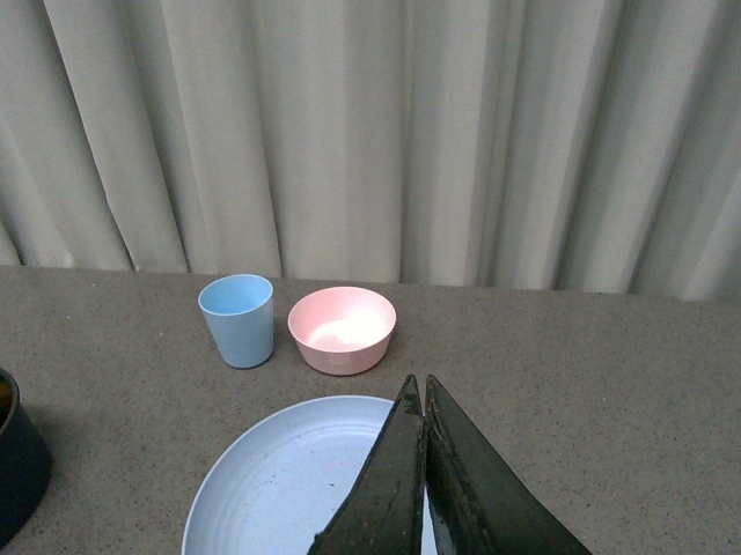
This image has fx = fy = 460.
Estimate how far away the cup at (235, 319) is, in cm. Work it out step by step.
Real size: about 10.3 cm
Edges: (235, 275), (235, 367)
Size in the image = 367 - 275 = 92 px
Depth = focal length * real size / size in the image = 460 * 10.3 / 92 = 51.5 cm
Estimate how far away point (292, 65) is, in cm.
51.9
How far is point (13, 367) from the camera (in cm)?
52.1
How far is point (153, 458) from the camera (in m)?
0.41
